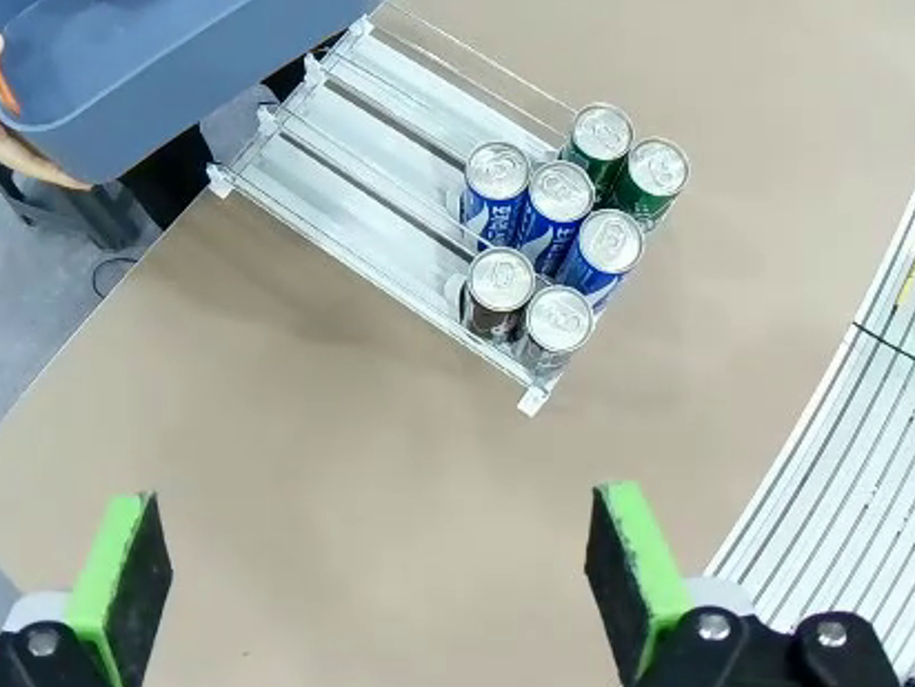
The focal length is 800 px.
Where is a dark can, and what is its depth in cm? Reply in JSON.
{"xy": [500, 283], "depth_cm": 60.1}
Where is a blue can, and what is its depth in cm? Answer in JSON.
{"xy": [605, 250], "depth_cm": 58.7}
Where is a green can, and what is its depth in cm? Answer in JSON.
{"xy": [649, 183], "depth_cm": 60.3}
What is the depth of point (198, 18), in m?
0.589
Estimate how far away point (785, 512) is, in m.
0.765
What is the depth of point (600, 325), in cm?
71.2
